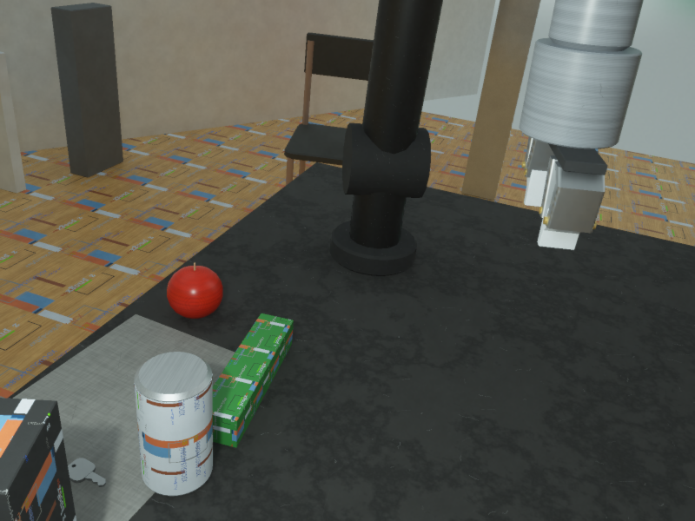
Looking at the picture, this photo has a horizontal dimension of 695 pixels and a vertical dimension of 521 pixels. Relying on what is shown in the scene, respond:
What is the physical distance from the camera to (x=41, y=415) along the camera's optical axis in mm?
374

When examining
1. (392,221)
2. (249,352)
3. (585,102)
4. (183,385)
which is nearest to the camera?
(585,102)

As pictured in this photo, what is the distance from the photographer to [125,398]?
2.244 feet

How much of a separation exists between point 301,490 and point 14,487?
1.029ft

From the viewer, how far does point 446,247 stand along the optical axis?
42.95 inches

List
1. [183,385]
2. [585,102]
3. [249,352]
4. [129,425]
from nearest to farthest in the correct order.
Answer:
[585,102]
[183,385]
[129,425]
[249,352]

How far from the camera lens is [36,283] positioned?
2294 mm

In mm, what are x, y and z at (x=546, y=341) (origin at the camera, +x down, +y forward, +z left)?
(113, 864, -275)

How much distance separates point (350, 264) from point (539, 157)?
1.899ft

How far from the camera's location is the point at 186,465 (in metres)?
0.560

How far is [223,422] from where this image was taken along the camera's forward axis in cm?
62.4

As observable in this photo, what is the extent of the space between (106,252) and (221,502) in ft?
7.099

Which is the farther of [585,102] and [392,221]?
[392,221]

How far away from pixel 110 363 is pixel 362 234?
0.422m

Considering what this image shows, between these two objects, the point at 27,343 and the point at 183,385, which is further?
the point at 27,343

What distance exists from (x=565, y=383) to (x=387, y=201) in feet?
1.186

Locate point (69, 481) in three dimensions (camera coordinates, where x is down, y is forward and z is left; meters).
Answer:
(0.148, 0.418, 0.187)

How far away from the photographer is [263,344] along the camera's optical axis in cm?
73.1

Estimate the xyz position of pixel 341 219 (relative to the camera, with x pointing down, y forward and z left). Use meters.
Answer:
(-0.076, 1.148, 0.010)

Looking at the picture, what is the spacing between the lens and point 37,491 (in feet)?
1.201

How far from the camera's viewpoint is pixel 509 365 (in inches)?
31.81

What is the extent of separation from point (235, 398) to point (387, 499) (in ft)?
0.597

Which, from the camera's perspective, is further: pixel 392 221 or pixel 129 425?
pixel 392 221
